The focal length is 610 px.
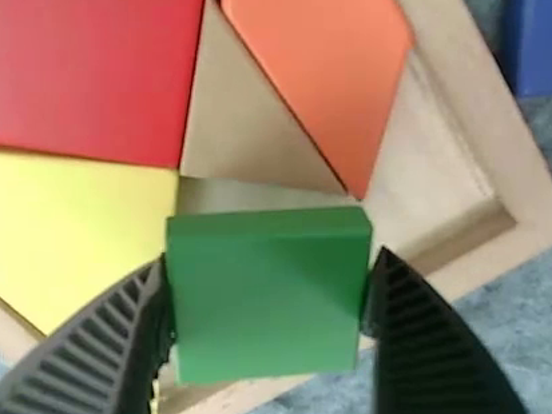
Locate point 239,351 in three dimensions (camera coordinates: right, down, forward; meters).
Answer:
(-0.007, 0.028, 0.119)

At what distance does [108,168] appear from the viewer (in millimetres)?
113

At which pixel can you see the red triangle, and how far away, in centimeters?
(66, 27), 10.0 centimeters

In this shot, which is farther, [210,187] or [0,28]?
[210,187]

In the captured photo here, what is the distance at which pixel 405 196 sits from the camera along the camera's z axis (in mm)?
131

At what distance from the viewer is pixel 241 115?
0.11m

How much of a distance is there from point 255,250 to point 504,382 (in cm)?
4.3

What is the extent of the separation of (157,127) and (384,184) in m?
0.05

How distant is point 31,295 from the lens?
0.415ft

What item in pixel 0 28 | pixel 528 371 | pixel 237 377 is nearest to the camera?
pixel 0 28

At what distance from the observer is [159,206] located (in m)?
0.12

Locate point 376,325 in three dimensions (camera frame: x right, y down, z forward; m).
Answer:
(0.017, 0.020, 0.105)

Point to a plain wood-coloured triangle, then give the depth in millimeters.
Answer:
(245, 106), 111 millimeters

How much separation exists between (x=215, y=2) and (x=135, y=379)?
0.210ft

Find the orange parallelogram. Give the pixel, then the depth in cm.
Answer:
[312, 12], 10.4 cm

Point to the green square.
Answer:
(267, 294)

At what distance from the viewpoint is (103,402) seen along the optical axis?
8.6 centimetres

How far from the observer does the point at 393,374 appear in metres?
0.09

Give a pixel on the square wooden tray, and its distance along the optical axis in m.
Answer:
[479, 99], 0.115 m

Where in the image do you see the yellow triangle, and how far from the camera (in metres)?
(12, 214), 0.115 metres

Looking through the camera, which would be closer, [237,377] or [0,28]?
[0,28]

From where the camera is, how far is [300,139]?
0.380 feet
